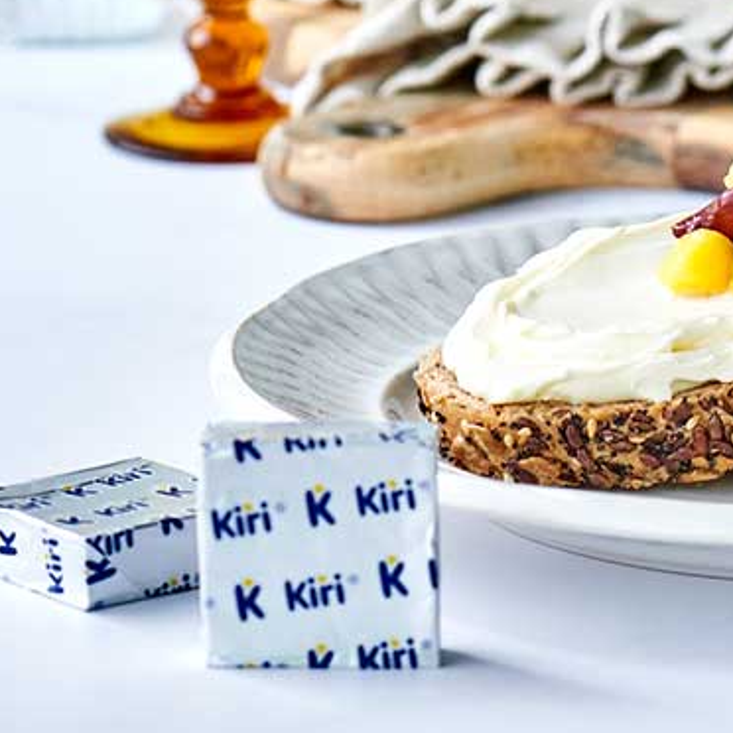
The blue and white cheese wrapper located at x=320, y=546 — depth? 70.3 cm
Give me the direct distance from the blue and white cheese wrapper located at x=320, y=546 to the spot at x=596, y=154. 29.7 cm
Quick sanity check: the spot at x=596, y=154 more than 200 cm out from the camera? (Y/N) N
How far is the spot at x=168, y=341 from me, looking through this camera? 88.0 cm
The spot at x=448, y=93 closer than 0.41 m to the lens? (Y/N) N
